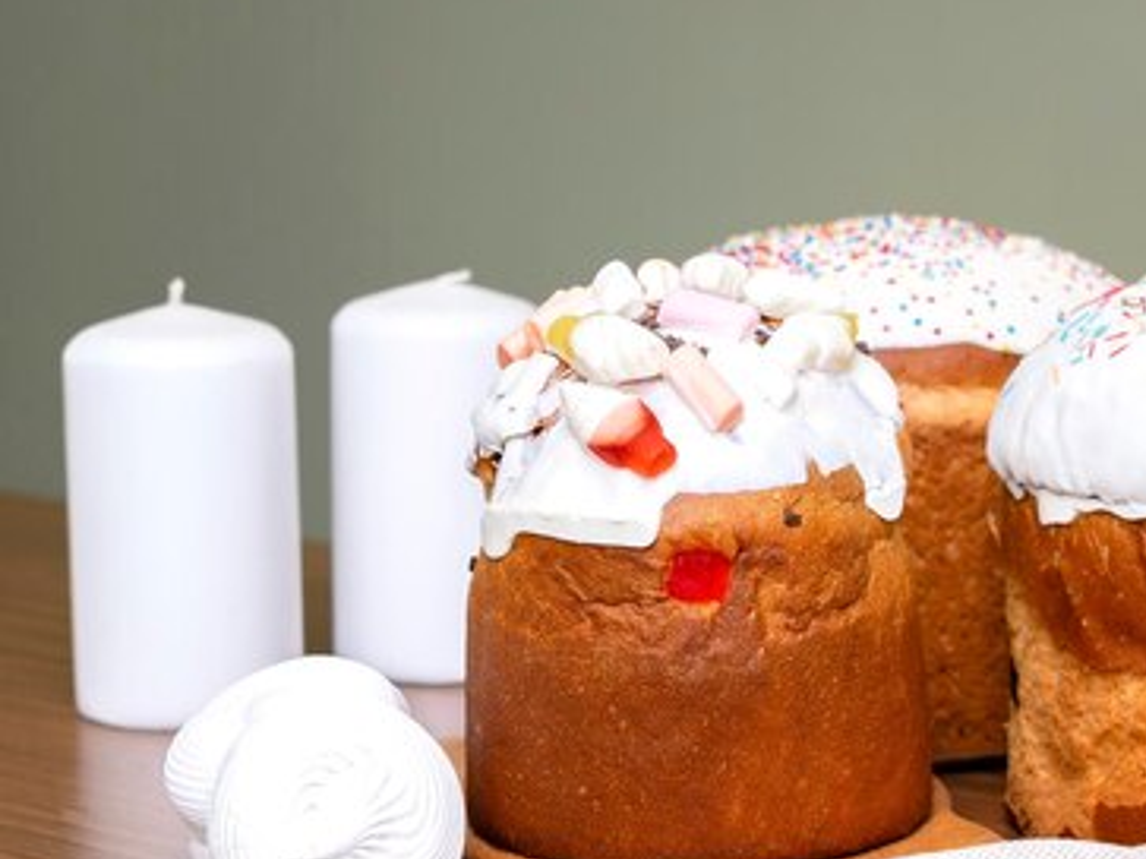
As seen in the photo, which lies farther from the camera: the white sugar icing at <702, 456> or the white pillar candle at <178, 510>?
white pillar candle
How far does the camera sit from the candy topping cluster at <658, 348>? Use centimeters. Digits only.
87.6
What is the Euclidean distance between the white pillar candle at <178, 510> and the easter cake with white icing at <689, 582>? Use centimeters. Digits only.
23.4
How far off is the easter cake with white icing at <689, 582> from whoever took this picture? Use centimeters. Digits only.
87.1
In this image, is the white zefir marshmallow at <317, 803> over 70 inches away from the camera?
no
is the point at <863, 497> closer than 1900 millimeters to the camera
yes
